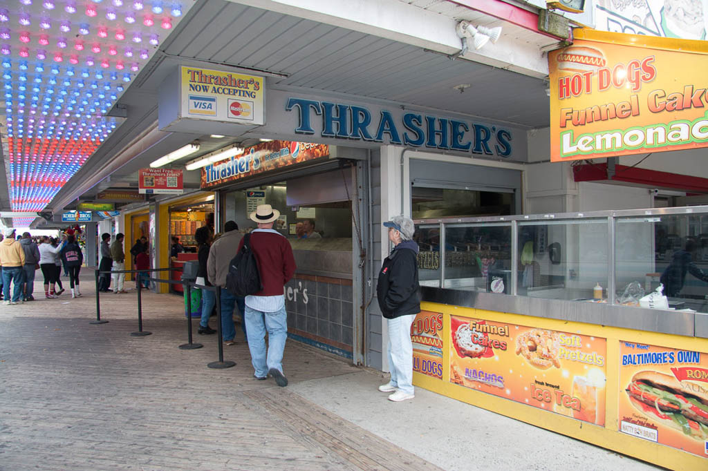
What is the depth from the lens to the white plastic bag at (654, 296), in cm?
337.7
